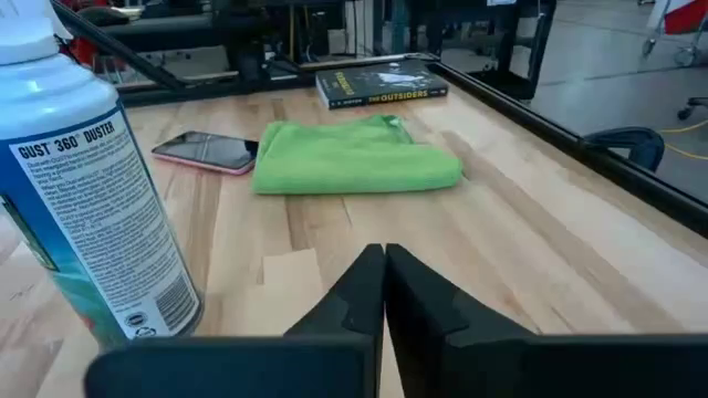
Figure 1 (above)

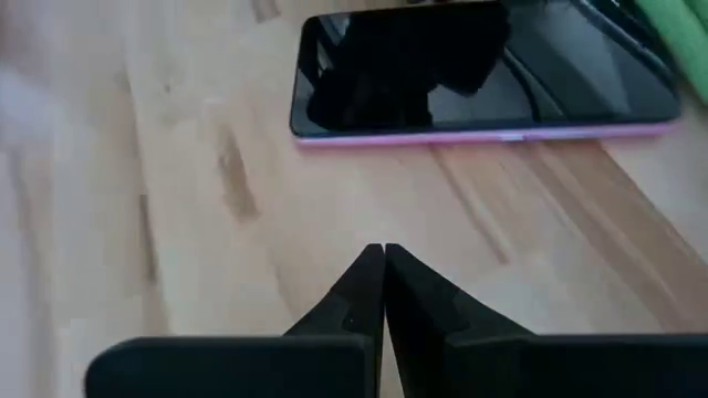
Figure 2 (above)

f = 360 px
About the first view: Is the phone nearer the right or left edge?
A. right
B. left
B
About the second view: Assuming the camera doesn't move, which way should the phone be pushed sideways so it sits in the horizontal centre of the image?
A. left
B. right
A
